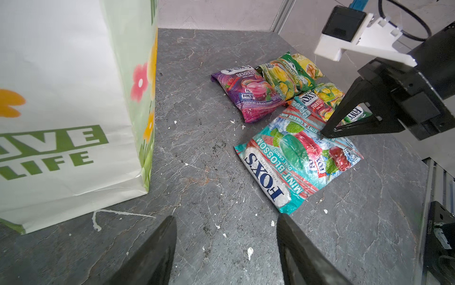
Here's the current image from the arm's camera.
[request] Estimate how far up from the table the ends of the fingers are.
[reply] The drop is 130 millimetres.
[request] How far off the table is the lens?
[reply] The camera is at 230 millimetres.
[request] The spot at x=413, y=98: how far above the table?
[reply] Its height is 189 millimetres.
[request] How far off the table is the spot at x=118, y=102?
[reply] Its height is 149 millimetres.
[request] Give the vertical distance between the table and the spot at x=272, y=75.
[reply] Its height is 36 millimetres.
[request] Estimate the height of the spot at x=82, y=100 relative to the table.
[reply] It's 152 millimetres up.
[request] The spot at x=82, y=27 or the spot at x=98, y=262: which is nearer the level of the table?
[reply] The spot at x=98, y=262 is lower.
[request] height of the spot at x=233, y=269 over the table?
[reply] Its height is 0 millimetres.
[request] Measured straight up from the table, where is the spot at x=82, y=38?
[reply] It's 183 millimetres up.
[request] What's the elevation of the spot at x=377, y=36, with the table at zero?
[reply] Its height is 208 millimetres.
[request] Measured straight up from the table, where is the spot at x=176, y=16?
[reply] It's 15 millimetres up.
